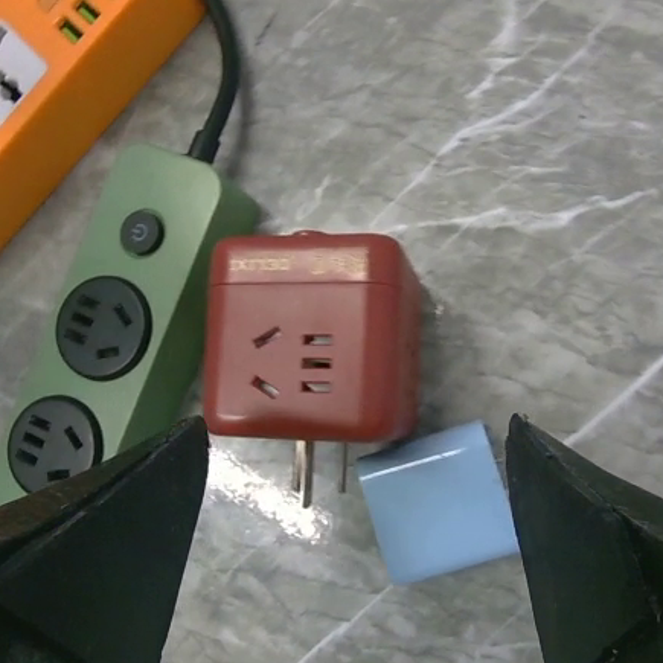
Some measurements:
In this picture, the orange power strip is positioned, with respect to the red plug, to the left.
the on-screen vertical direction for getting the red plug to the orange power strip is up
